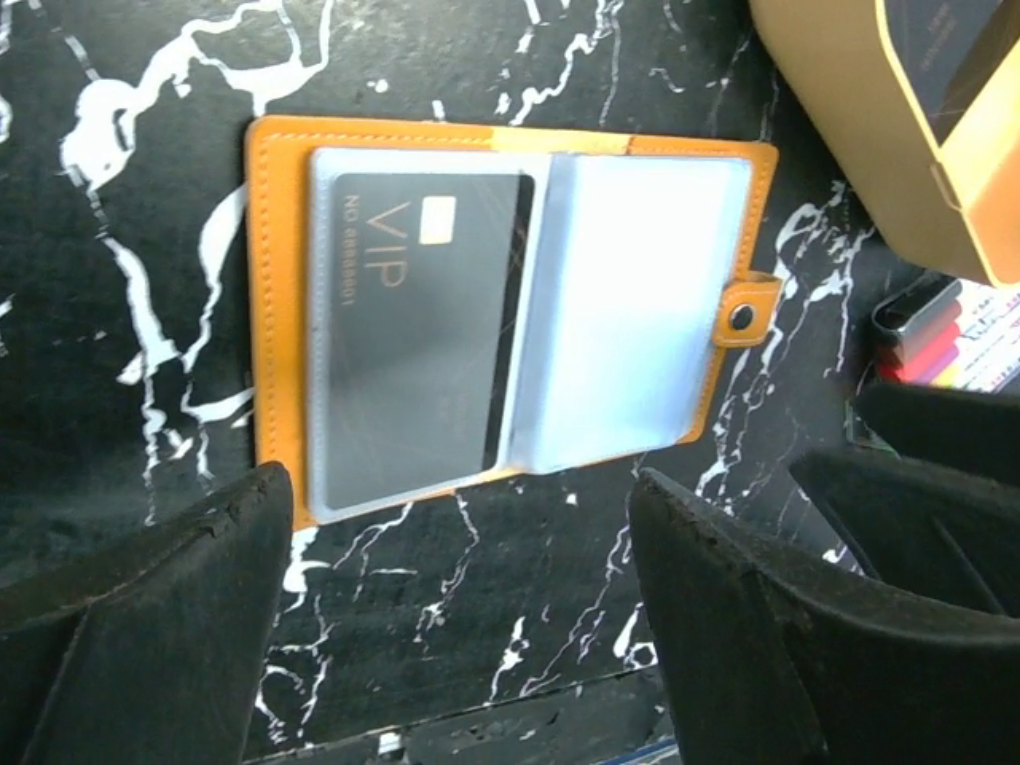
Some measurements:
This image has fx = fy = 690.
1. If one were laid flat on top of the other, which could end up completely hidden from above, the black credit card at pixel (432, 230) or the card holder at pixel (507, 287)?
the black credit card
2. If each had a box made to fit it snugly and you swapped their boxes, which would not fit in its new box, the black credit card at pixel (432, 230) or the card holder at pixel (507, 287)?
the card holder
